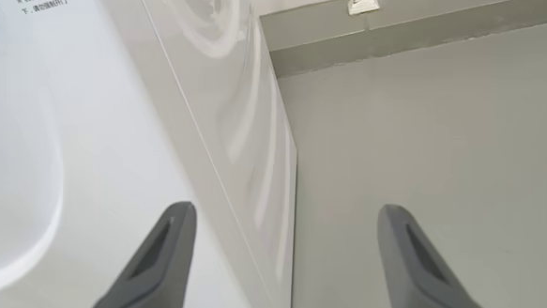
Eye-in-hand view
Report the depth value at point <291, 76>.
99.7 centimeters
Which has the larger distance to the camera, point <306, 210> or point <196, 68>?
point <306, 210>
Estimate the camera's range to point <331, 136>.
79.5 centimeters
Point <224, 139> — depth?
40.4 centimeters
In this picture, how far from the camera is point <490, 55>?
86.4 centimeters
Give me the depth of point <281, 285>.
51.7 centimeters
